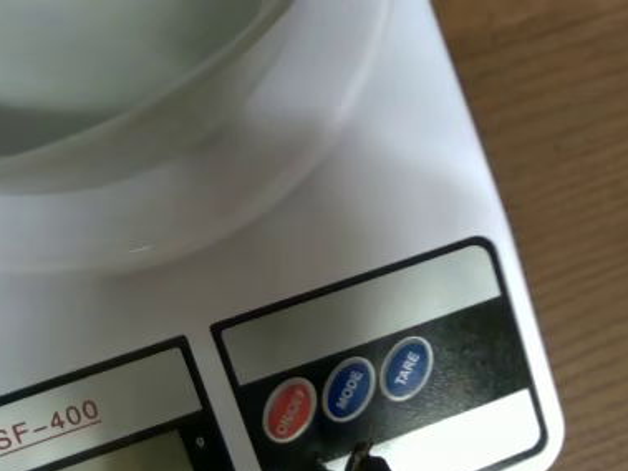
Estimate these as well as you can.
Q1. Bucketing x into two bins where bin 0 is the left half, which does the TARE button at 410,359 fall in, column 1 or column 0? Format: JSON
A1. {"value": "column 1"}

Q2. Turn the photo upside down with a half-turn. Is the TARE button at 410,359 then to the left or right of the red button at 292,403? Format: JSON
A2. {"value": "left"}

